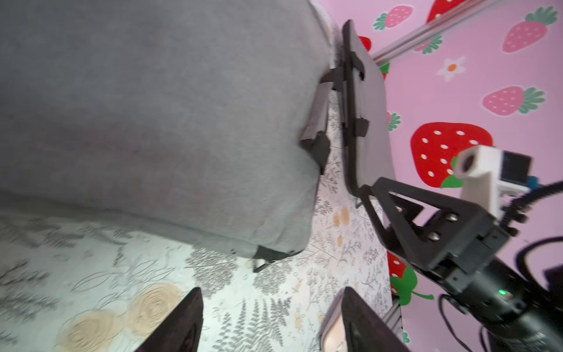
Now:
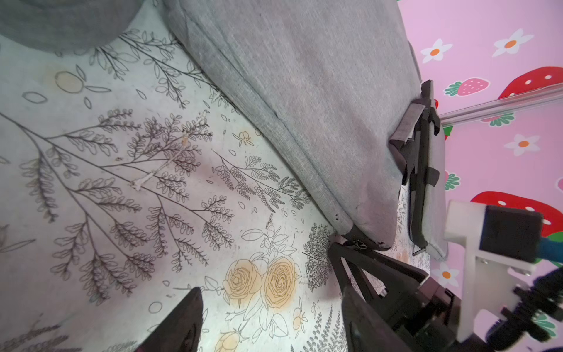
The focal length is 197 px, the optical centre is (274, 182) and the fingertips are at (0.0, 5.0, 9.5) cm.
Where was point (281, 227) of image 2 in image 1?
[141, 255]
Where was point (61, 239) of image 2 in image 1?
out of view
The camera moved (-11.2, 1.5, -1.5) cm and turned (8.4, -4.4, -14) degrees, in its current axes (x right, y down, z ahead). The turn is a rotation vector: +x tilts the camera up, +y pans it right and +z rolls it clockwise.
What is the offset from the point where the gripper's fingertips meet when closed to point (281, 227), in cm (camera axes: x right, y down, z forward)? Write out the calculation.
In image 1: (141, 255)
Lens distortion: small
Without the rotation = (141, 255) rotated by (-8.4, 4.4, 14) degrees = (139, 251)
Shift in x = 139 − 281 = -142 px
Pixels from centre = 139 − 274 = -135 px
Depth = (focal length × move right − pixels from centre × move ahead) / shift = (197 × (-11.2) − (-135) × (-1.5)) / (-142) = (-2206.4 − 202.5) / (-142) = -2408.9 / (-142) = 17.0 cm
Right of the camera ≈ 0.5 cm
Down from the camera ≈ 3.6 cm
Offset = (right, down, depth) − fingertips = (0.5, 3.6, 17.0) − (0.0, 5.0, 9.5) = (0.5, -1.4, 7.5) cm
Would the fingertips close on that exact spot? no
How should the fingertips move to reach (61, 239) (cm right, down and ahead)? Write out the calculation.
In image 1: out of view, so can't triangulate
Depth ≈ 8.4 cm
Right of the camera ≈ -9.2 cm
Down from the camera ≈ 2.3 cm
Offset = (right, down, depth) − fingertips = (-9.2, 2.3, 8.4) − (0.0, 5.0, 9.5) = (-9.2, -2.7, -1.1) cm
Would the fingertips close on that exact spot? no
